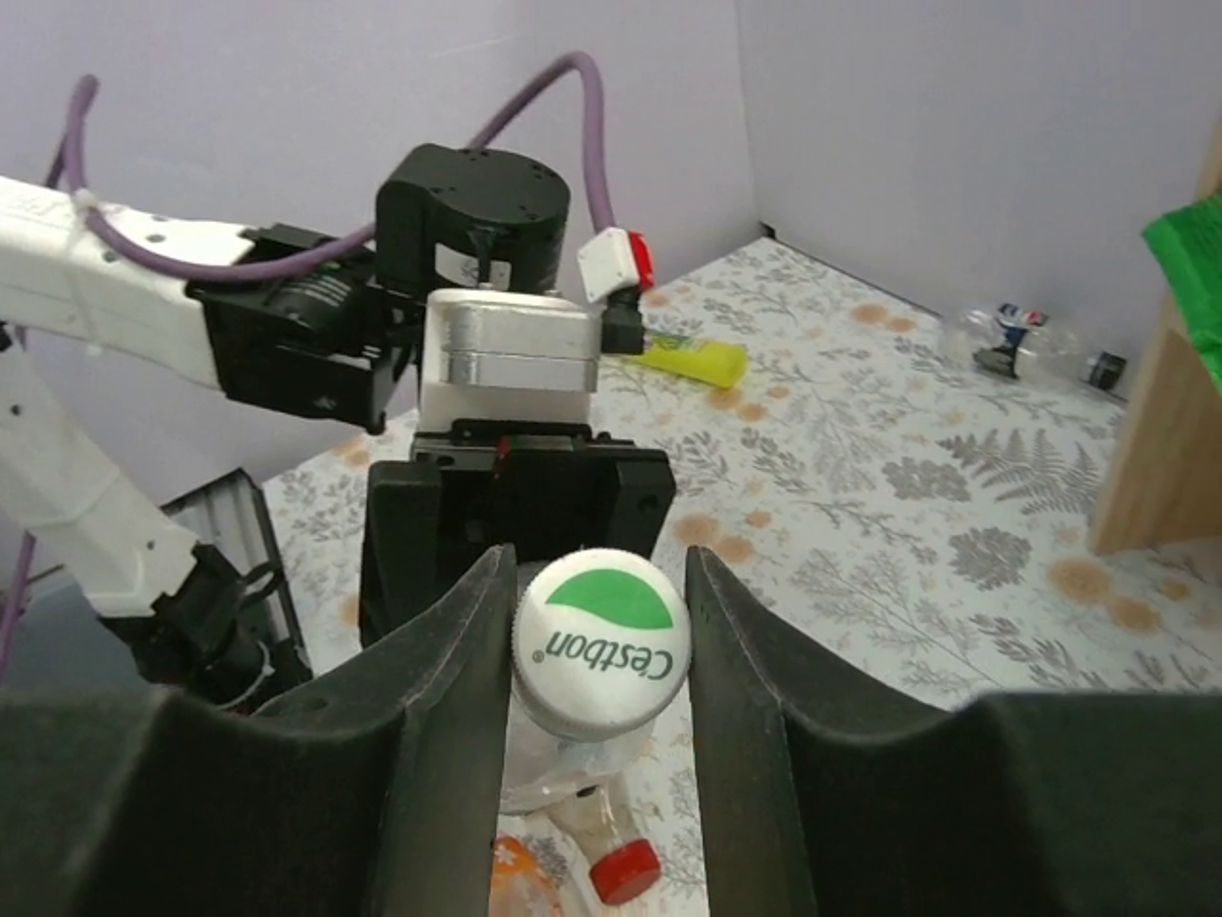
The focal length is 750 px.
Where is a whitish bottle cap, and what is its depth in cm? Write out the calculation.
Position in the image: (600, 621)
Edges: (601, 549), (601, 740)
Size in the image = 740 - 549 = 191 px
Physical size: about 3.2 cm
Depth = focal length * physical size / size in the image = 750 * 3.2 / 191 = 12.6 cm
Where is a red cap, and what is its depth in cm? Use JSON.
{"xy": [625, 874], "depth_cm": 42.2}
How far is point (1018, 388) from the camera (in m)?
0.690
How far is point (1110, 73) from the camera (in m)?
0.566
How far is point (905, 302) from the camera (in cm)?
82.8
